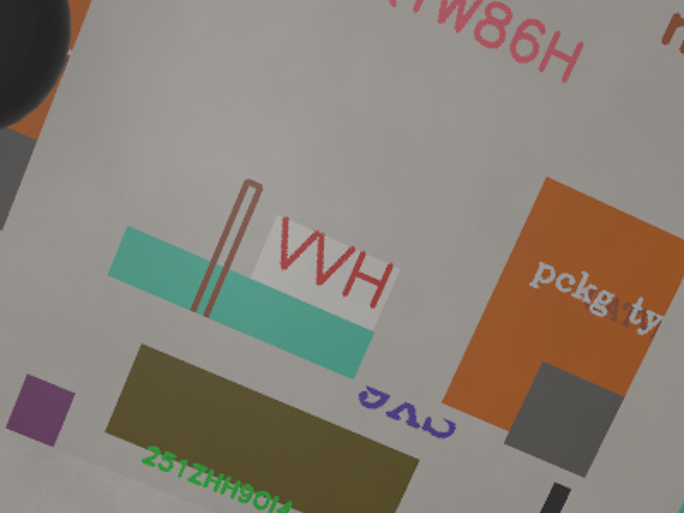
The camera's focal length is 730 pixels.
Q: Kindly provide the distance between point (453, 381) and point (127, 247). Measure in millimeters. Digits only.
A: 125
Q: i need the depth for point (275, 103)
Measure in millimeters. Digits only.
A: 253
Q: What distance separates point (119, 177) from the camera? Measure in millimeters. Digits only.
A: 254
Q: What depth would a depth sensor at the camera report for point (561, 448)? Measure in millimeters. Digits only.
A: 264
